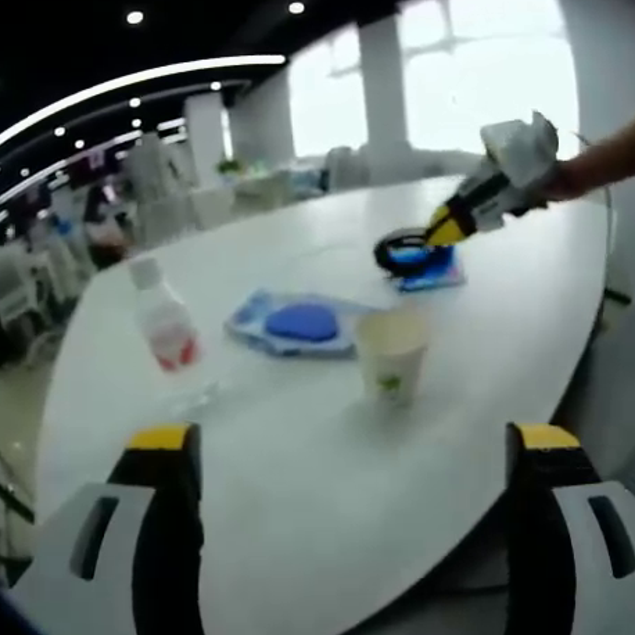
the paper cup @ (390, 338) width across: 2.3in
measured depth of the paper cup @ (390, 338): 10.3in
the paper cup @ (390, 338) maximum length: 3.7in
